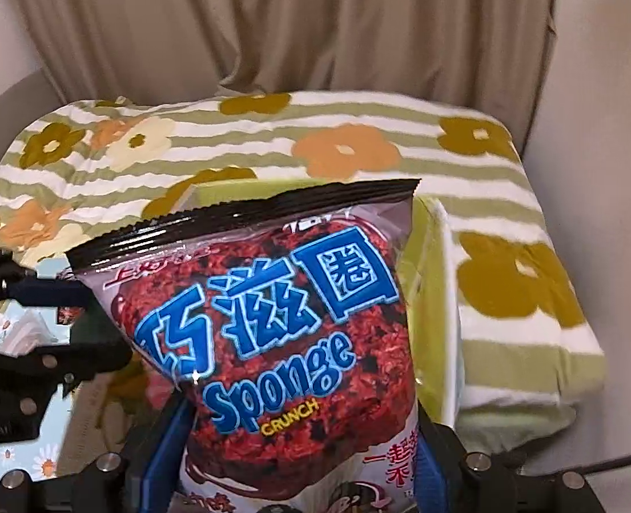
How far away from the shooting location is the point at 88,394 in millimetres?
210

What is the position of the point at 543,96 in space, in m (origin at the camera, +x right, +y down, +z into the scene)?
(0.789, -0.580, 0.937)

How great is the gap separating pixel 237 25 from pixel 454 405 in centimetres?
131.6

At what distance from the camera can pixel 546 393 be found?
0.424m

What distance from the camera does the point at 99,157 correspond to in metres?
1.086

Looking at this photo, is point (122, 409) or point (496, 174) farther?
point (496, 174)

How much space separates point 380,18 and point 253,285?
130.1cm

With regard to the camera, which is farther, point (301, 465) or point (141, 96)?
point (141, 96)

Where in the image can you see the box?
(433, 313)

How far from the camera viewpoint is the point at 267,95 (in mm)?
1177

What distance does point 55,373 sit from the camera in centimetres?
11.1

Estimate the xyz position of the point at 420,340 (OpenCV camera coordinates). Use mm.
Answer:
(94, 73, 297)

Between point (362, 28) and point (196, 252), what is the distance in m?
1.288

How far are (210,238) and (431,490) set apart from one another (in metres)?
0.085

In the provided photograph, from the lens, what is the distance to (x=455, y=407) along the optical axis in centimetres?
18.7

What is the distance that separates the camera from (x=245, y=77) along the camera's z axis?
1284 millimetres

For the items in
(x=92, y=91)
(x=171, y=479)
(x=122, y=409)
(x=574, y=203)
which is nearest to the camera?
(x=171, y=479)

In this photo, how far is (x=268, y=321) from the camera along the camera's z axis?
79mm
